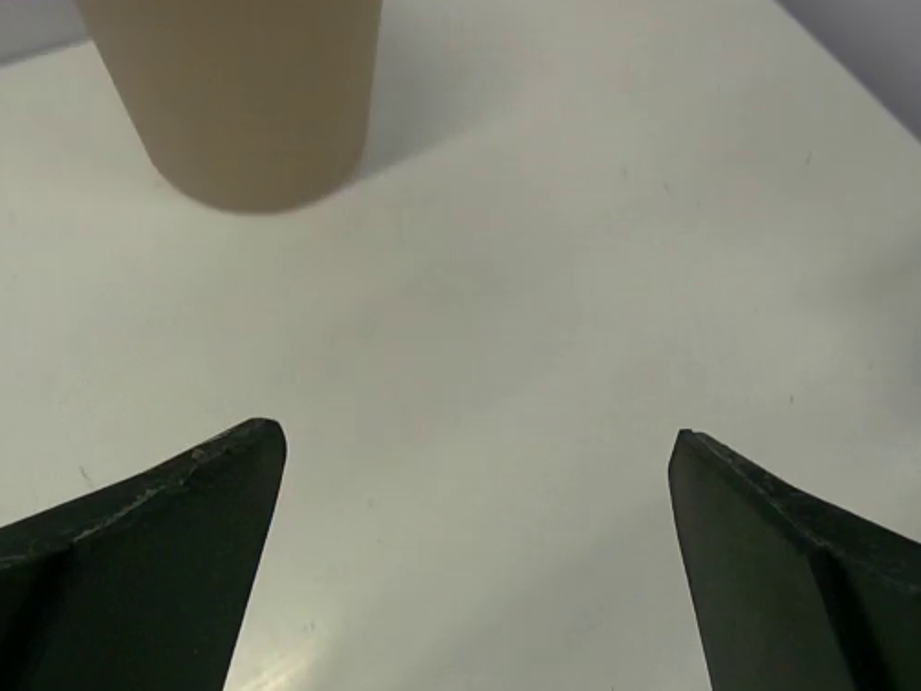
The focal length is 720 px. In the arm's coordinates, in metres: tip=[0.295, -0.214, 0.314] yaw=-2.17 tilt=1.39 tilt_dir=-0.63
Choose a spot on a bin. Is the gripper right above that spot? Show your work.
Bin: at (246, 65)
Going straight down, the gripper lands at: (390, 640)
Gap right in the picture ≈ -0.105 m
Gap up in the picture ≈ 0.252 m
Picture right, in the arm's axes = (cos(yaw), sin(yaw)) = (cos(-2.17), sin(-2.17)) = (-0.564, -0.826)
Picture up, in the arm's axes = (-sin(yaw), cos(yaw)) = (0.826, -0.564)
Move = gap right × picture right + gap up × picture up = -0.105 × (-0.564, -0.826) + 0.252 × (0.826, -0.564) = (0.267, -0.055) m
New position = tip + move = (0.295, -0.214) + (0.267, -0.055) = (0.562, -0.269) m
Distance to move = √(0.267² + (-0.055)²) = 0.273 m
Lined up (within 0.02 m)? 0.273 ≥ 0.02, so no
